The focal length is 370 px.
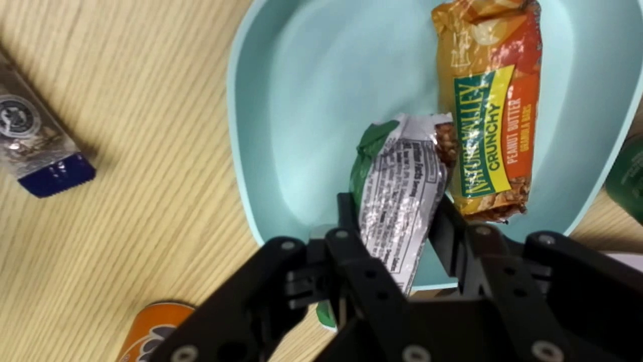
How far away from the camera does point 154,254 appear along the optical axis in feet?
0.82

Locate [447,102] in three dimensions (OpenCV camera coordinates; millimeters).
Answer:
(61, -39, 181)

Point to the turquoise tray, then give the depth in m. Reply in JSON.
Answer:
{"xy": [316, 115], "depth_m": 0.203}

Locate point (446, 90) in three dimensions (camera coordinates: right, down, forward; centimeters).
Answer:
(5.9, -4.4, 17.8)

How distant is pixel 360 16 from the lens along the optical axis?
17.7 cm

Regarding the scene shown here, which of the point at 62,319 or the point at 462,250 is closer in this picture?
the point at 462,250

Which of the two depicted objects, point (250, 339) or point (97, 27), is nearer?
point (250, 339)

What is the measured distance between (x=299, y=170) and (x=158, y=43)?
0.323ft

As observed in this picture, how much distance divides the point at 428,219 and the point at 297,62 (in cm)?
10.1

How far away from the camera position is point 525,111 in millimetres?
171

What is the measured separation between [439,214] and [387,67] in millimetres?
82

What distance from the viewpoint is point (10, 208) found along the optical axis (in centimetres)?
23.1

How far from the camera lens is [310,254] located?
125 millimetres

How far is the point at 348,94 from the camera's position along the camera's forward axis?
0.20m

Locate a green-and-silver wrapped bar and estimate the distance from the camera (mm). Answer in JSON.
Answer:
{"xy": [401, 171], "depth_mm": 151}

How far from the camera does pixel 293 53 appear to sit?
7.24 inches

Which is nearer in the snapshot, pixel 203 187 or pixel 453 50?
pixel 453 50

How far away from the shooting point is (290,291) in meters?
0.12

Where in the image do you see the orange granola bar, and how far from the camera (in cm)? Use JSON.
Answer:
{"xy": [490, 120], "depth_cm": 17.2}

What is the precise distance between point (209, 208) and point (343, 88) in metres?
0.11
